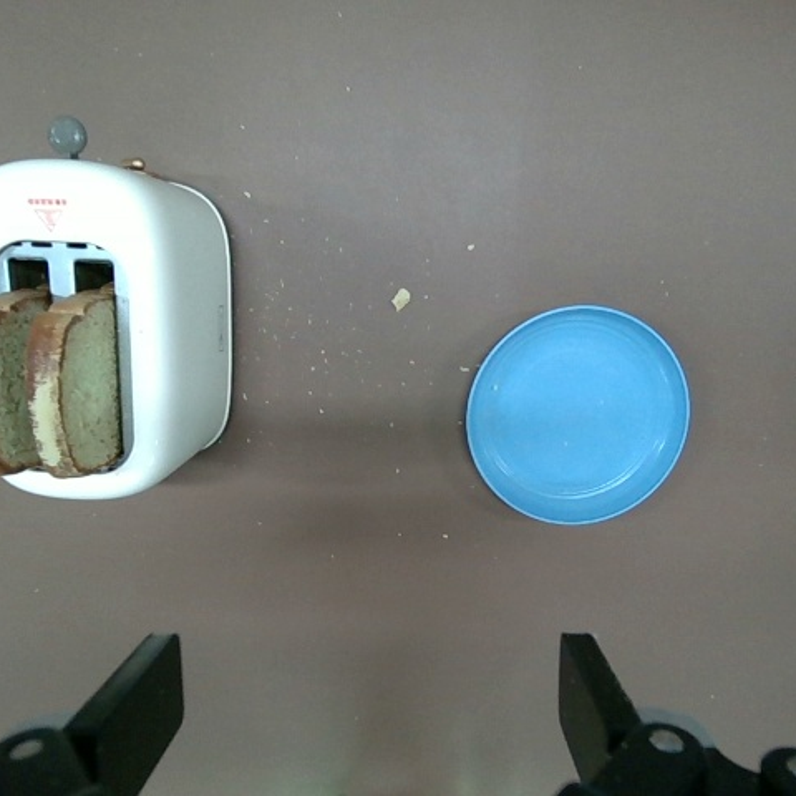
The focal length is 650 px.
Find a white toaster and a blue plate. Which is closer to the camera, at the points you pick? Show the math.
White toaster: pixel (174, 332), depth ≈ 42.9 cm
Blue plate: pixel (581, 413), depth ≈ 58.3 cm
Comparison: 42.9 < 58.3
Closer: white toaster
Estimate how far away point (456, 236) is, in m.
0.55
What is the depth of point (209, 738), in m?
0.65
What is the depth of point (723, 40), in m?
0.52
